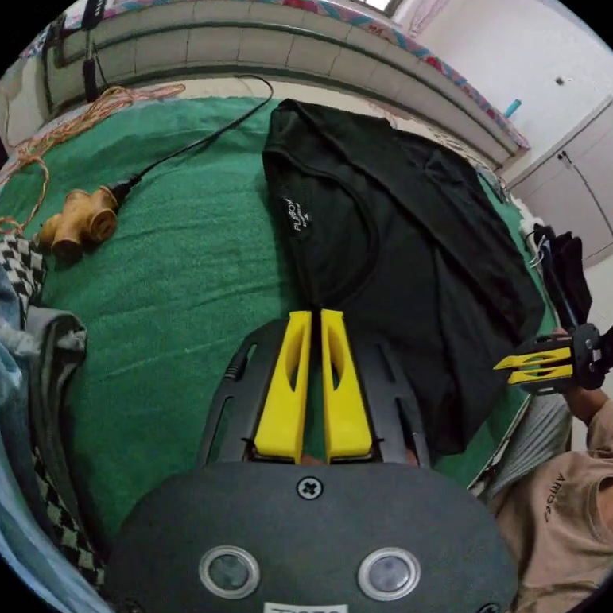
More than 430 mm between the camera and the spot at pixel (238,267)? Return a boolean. false
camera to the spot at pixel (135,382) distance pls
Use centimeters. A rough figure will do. 16 cm
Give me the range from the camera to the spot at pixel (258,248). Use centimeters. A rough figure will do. 24 cm
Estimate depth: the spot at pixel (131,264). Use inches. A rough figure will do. 8 in
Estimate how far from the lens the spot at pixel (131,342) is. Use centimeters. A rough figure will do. 17 cm
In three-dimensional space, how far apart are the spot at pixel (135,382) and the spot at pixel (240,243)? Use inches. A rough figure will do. 7 in
